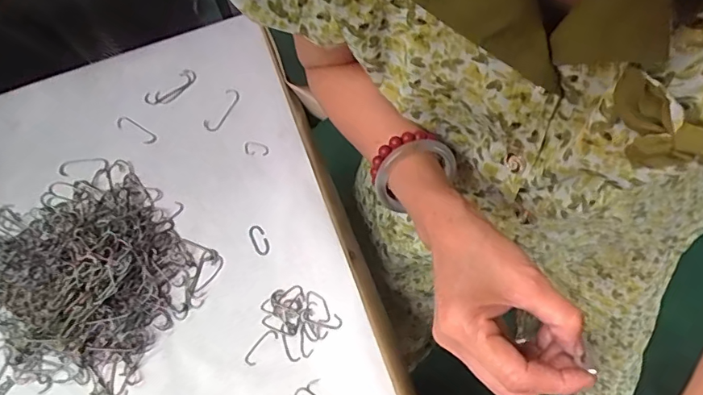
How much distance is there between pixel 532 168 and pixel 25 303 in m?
0.428

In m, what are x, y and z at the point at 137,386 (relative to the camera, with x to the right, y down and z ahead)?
(-0.180, 0.159, 0.417)

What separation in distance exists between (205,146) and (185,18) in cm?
37.7

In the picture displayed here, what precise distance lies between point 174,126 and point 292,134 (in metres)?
0.121

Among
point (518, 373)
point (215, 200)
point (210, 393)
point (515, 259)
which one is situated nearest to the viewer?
point (518, 373)

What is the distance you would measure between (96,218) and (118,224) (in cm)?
2.2

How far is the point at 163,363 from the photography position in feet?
1.387

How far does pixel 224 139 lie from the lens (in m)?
0.485

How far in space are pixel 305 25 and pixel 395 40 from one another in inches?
2.29

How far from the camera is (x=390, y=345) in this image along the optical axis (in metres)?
0.423

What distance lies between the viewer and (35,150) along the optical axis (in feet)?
1.670

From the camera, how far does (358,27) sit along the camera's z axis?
0.981 ft

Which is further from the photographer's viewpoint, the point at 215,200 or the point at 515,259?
the point at 215,200

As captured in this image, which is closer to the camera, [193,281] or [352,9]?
[352,9]

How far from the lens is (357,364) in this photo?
416mm

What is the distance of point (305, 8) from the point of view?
0.308m

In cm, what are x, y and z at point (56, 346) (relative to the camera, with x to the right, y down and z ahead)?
(-24.6, 12.4, 41.5)

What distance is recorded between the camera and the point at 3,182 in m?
0.506

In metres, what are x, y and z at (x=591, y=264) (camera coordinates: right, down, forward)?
(0.277, 0.077, 0.572)

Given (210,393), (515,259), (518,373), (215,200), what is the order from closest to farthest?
1. (518,373)
2. (515,259)
3. (210,393)
4. (215,200)

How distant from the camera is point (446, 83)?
33.4 centimetres

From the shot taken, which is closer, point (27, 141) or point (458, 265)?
point (458, 265)

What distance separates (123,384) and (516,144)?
14.57 inches
